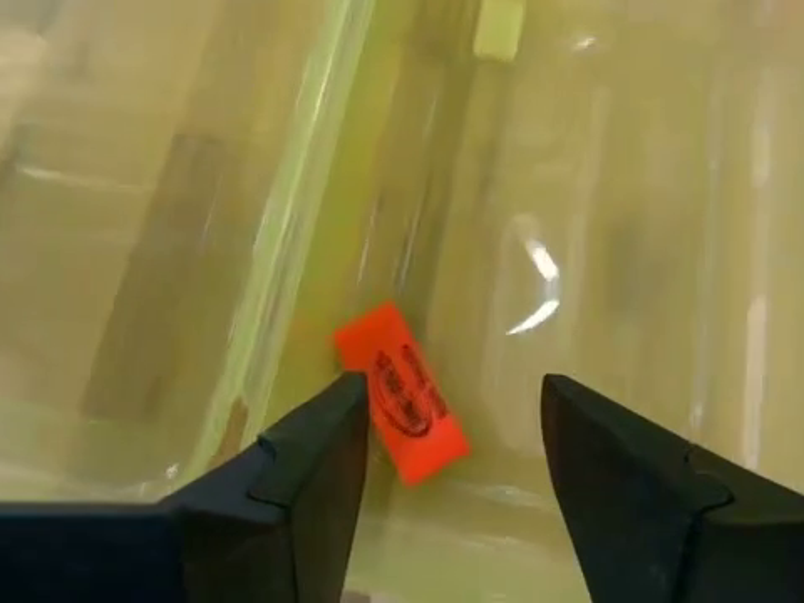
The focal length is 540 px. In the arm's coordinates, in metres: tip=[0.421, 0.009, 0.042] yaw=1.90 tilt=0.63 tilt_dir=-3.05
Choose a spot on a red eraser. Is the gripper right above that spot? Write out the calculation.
Red eraser: pixel (404, 394)
Going straight down, the gripper lands at: (425, 416)
Error right in the image ≈ -0.006 m
Error up in the image ≈ 0.006 m
Image right, in the arm's axes = (cos(yaw), sin(yaw)) = (cos(1.90), sin(1.90)) = (-0.323, 0.946)
Image up, in the arm's axes = (-sin(yaw), cos(yaw)) = (-0.946, -0.323)
Move = error right * image right + error up * image up = -0.006 * (-0.323, 0.946) + 0.006 * (-0.946, -0.323) = (-0.004, -0.008) m
Goal = tip + move = (0.421, 0.009) + (-0.004, -0.008) = (0.417, 0.001) m
Distance to move = sqrt((-0.004)^2 + (-0.008)^2) = 0.009 m
Lined up (within 0.02 m)? 0.009 < 0.02, so yes
